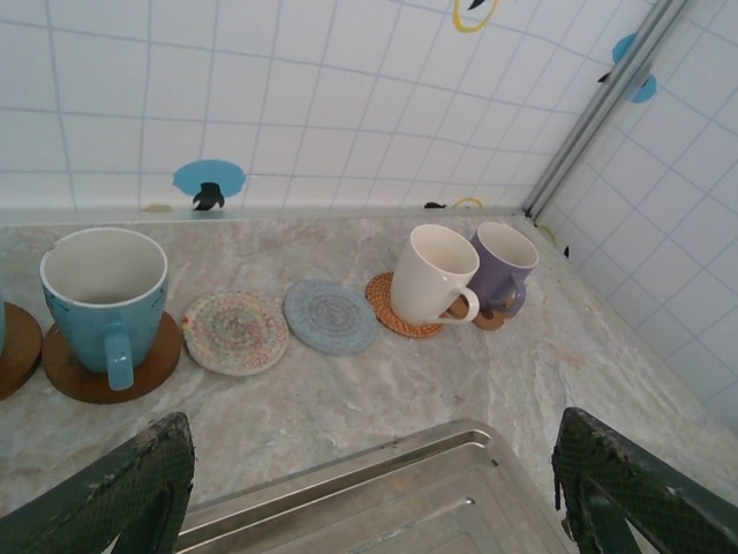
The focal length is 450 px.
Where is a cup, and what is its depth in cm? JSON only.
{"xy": [104, 276], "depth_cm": 36.4}
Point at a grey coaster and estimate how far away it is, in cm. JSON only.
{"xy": [329, 316], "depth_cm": 51.0}
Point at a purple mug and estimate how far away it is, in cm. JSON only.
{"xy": [509, 256], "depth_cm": 60.0}
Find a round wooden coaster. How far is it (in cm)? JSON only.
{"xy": [83, 386], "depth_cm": 36.4}
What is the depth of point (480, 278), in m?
0.572
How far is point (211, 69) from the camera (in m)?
0.489
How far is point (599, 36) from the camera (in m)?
0.686
